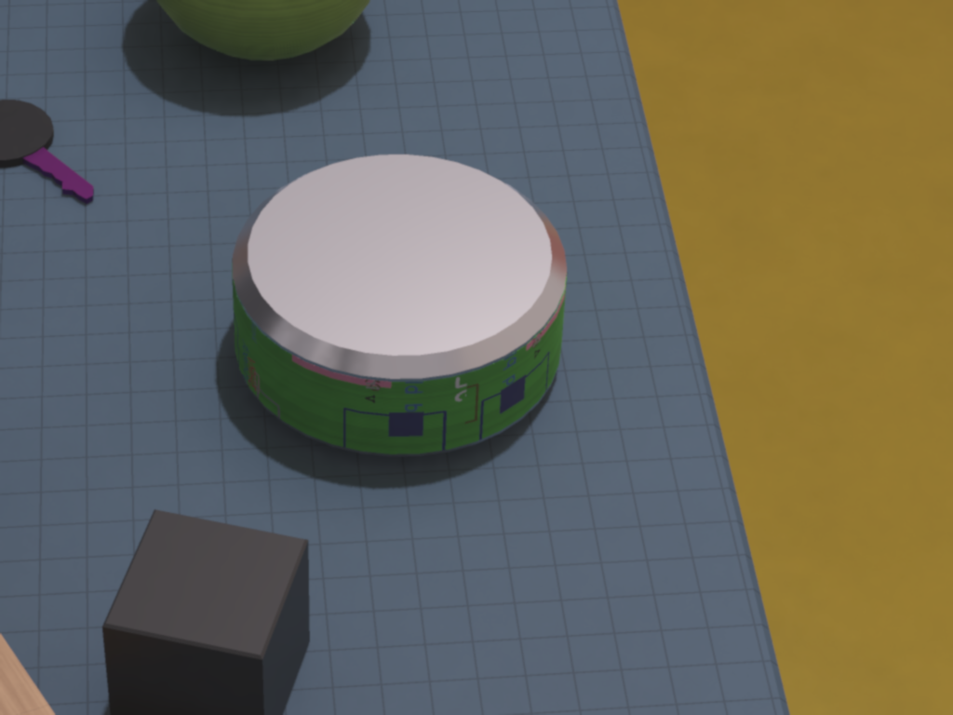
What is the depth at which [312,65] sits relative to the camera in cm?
79.8

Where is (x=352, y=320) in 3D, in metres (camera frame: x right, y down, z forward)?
(-0.031, -0.009, 0.667)

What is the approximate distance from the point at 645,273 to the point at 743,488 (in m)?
1.051

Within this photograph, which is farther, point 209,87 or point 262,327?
point 209,87

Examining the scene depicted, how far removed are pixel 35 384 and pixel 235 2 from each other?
0.132 metres

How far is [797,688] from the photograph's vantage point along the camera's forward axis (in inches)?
65.07

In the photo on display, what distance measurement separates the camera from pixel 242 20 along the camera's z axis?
2.505 feet

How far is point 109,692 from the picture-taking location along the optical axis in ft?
1.992

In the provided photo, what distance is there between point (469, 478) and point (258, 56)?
0.167 metres

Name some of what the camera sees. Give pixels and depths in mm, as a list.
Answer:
- can (398, 304): 672 mm

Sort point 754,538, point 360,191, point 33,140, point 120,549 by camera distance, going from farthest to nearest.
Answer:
point 754,538
point 33,140
point 360,191
point 120,549

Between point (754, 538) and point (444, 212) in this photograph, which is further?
point (754, 538)

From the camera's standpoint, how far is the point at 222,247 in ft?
2.422

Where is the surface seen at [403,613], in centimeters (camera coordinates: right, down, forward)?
(-1.7, 6.1, 64.5)

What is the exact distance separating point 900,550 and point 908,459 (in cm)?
8.3

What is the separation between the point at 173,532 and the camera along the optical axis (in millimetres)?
612

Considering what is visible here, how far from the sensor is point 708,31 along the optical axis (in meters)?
2.135

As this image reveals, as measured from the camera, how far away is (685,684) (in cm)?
63.2
